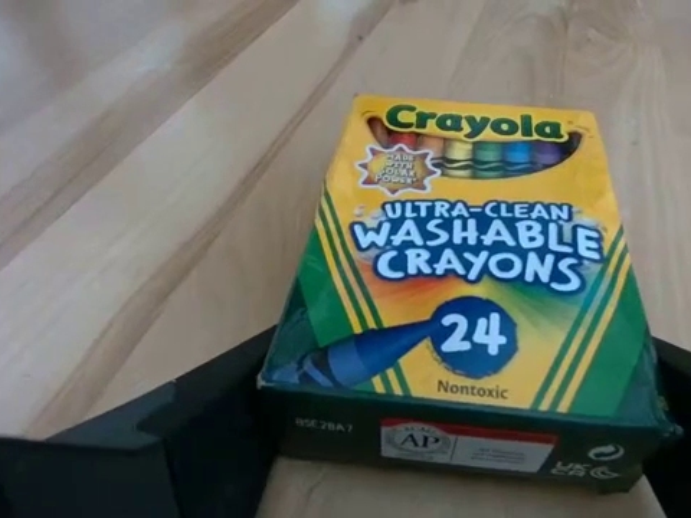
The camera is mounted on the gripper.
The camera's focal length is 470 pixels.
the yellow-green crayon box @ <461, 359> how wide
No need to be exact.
Around 6cm, I'd say.

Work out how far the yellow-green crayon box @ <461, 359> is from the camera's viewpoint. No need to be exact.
It's about 8cm away.

